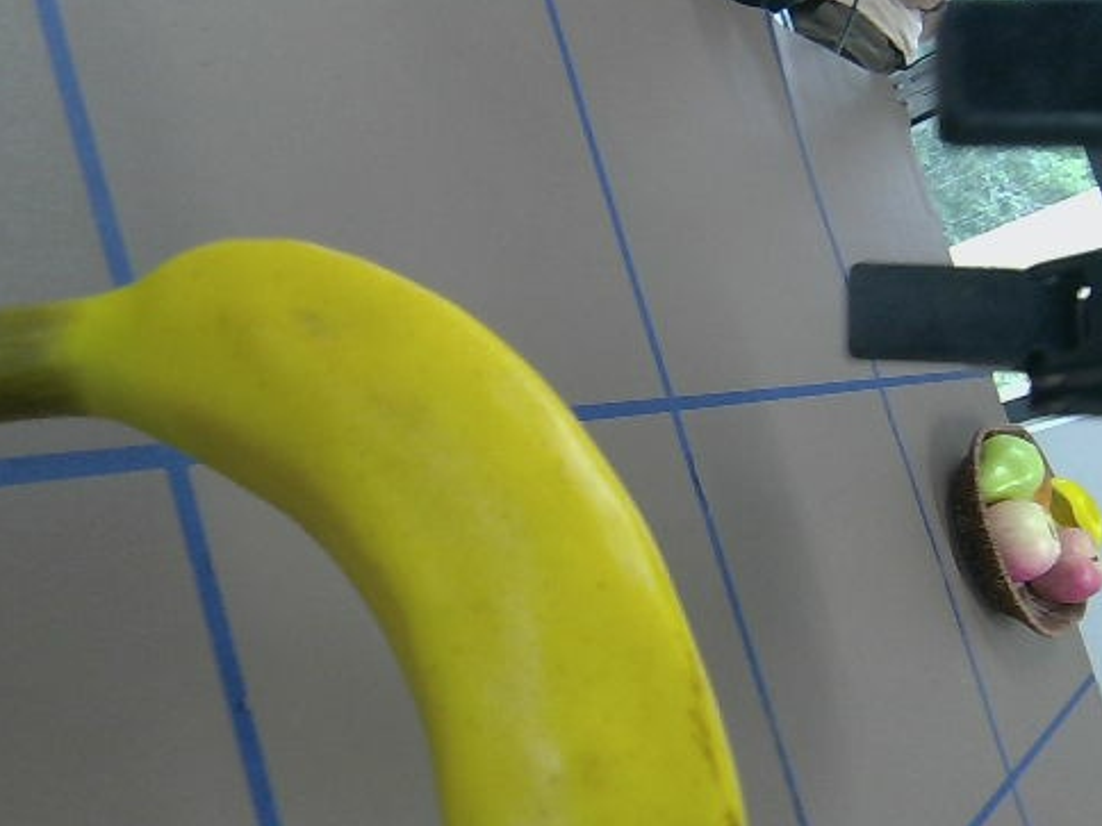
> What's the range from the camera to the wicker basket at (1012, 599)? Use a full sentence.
The distance from the camera to the wicker basket at (1012, 599) is 105.8 centimeters.
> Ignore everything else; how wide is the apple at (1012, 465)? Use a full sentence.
The real width of the apple at (1012, 465) is roughly 6.9 centimeters.
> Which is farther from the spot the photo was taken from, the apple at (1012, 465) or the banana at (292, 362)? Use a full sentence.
Of the apple at (1012, 465) and the banana at (292, 362), the more remote from the camera is the apple.
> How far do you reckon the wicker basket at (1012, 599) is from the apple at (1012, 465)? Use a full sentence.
The wicker basket at (1012, 599) and the apple at (1012, 465) are 13.8 centimeters apart.
